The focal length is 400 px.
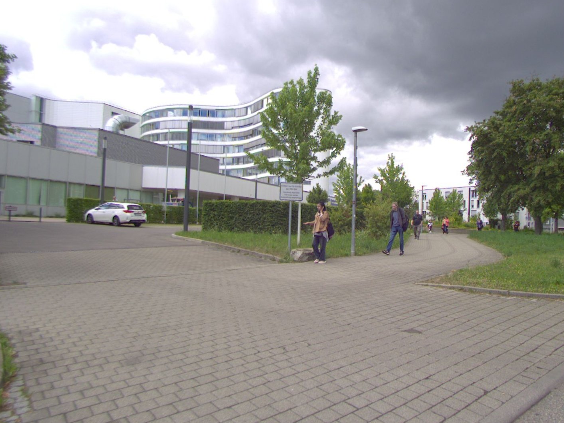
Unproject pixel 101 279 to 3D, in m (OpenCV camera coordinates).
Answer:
(-3.40, 1.25, 7.89)

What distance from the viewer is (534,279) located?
715 centimetres

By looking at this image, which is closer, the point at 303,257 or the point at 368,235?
the point at 303,257

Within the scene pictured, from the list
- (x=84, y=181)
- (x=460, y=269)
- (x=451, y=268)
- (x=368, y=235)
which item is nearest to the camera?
(x=460, y=269)

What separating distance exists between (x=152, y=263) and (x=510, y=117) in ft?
77.5

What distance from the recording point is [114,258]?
1101 centimetres

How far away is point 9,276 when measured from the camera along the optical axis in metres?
8.31

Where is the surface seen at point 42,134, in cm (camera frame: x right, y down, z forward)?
(-2538, -794, 4451)

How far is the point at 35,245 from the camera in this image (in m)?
13.0

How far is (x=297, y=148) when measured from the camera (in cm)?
1456

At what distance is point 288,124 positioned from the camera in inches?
569

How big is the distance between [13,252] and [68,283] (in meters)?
5.36

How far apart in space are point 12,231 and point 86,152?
31081mm

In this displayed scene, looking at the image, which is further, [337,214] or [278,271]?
[337,214]

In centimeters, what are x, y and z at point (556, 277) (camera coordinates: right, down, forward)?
(521, 122, 715)

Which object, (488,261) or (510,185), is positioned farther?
(510,185)

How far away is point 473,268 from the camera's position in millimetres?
8539

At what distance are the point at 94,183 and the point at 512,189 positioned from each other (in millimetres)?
36381

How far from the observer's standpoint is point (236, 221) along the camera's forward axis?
1995cm

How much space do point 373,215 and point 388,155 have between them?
19619 mm

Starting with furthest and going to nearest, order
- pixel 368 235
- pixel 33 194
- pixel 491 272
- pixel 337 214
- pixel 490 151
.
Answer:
pixel 33 194 → pixel 490 151 → pixel 337 214 → pixel 368 235 → pixel 491 272

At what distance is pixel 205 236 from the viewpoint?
1626 centimetres

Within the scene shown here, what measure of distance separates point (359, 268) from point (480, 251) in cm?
702
